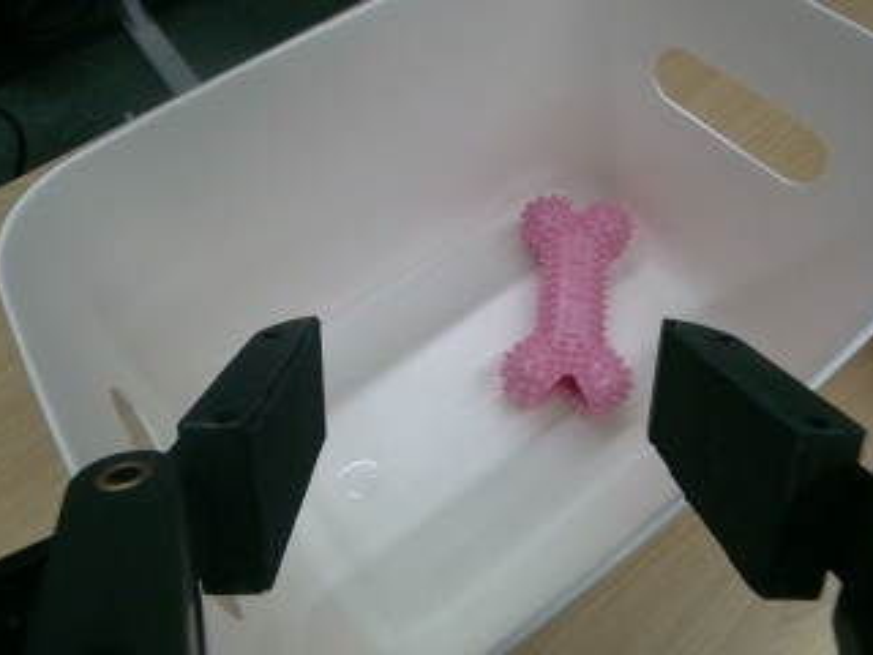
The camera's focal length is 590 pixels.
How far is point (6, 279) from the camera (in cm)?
15.7
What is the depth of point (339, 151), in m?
0.244
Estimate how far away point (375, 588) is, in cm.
25.0
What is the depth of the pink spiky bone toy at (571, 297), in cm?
30.1
